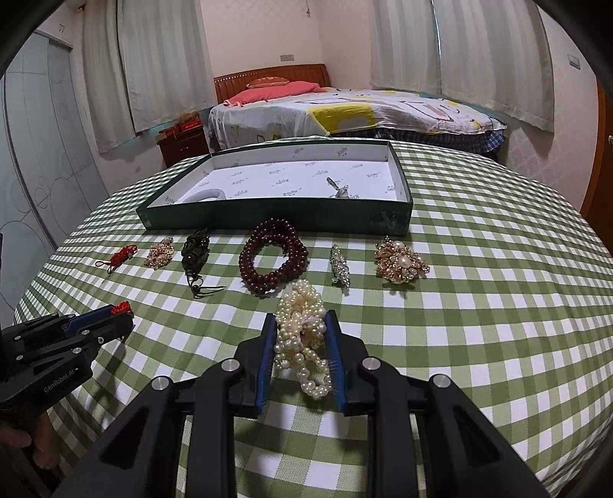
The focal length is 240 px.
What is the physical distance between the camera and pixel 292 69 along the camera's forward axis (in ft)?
6.784

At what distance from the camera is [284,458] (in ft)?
0.284

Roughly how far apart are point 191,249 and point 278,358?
0.155m

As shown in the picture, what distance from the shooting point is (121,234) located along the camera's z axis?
29.7 centimetres

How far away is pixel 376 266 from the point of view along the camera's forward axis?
17.7 cm

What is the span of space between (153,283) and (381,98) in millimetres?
1244

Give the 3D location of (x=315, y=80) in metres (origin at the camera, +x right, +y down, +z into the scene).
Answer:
(0.207, -2.240, 2.237)

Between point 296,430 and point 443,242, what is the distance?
19.3 centimetres

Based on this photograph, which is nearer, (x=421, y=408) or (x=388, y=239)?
(x=421, y=408)

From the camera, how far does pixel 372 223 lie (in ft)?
0.647

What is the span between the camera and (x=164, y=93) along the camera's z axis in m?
1.613

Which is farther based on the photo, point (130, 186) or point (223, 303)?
point (130, 186)

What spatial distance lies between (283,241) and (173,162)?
225.9 cm

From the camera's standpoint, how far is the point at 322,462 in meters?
0.083

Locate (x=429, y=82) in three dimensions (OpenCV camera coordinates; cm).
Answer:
(100.5, -138.6, 118.2)

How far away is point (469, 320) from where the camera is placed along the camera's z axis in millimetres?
127

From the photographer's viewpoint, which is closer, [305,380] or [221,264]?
[305,380]

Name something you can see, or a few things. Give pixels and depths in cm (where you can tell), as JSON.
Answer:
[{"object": "crystal clip", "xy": [340, 266], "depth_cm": 17.5}, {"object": "maroon bead bracelet", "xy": [272, 256]}, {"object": "gold brooch", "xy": [400, 262], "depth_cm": 15.5}, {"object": "pale bangle", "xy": [205, 196]}, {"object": "pearl strand", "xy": [303, 341]}, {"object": "dark cord pendant", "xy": [195, 257]}]
